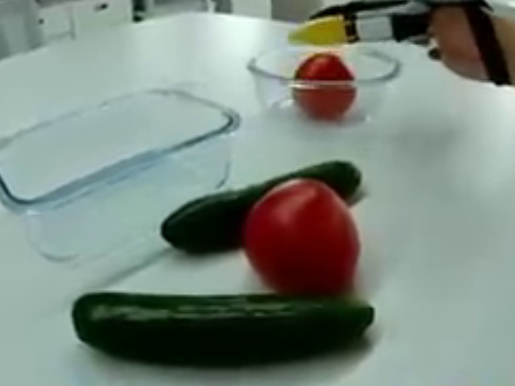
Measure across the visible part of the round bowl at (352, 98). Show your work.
Actual span ≈ 14.1 cm
Edges: (255, 84), (388, 84)
Span in the image = 388 - 255 = 133 px
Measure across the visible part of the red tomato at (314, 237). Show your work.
Actual span ≈ 6.3 cm
Edges: (244, 237), (357, 237)
Span in the image = 357 - 244 = 113 px
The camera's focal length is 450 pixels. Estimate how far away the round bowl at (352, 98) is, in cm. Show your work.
Distance = focal length × actual span / span in the image = 450 × 14.1 / 133 = 47.7 cm
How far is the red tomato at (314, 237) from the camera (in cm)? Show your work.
Distance = focal length × actual span / span in the image = 450 × 6.3 / 113 = 25.1 cm
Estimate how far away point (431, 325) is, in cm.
23.7
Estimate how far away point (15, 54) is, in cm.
101.5
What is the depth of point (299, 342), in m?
0.21
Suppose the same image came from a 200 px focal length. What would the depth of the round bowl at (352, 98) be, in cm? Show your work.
Distance = focal length × actual span / span in the image = 200 × 14.1 / 133 = 21.2 cm
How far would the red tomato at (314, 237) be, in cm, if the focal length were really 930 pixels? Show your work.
Distance = focal length × actual span / span in the image = 930 × 6.3 / 113 = 51.8 cm
